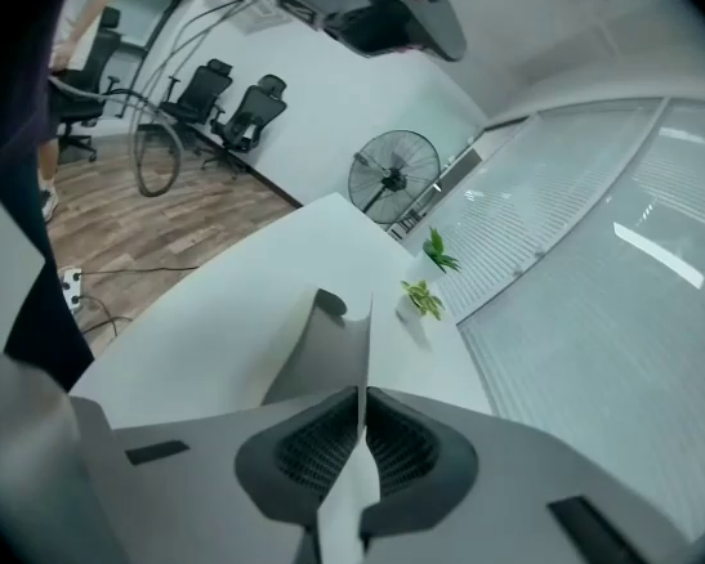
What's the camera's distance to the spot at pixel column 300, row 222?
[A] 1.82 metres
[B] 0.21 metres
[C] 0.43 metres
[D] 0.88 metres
C
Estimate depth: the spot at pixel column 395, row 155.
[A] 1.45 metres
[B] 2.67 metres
A
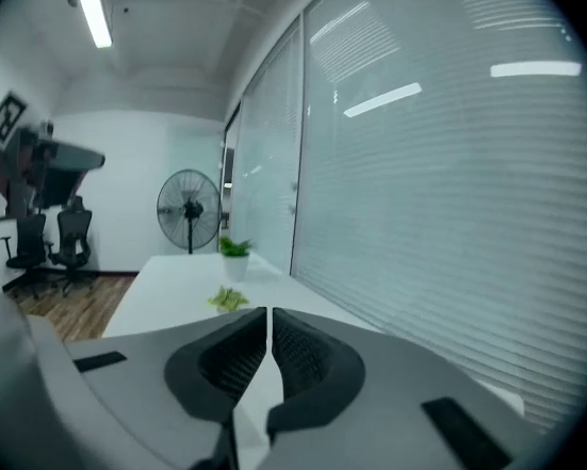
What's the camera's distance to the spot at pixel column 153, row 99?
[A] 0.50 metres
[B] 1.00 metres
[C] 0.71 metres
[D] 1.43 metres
D
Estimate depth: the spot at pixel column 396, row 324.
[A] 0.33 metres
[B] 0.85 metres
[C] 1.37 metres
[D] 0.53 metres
A
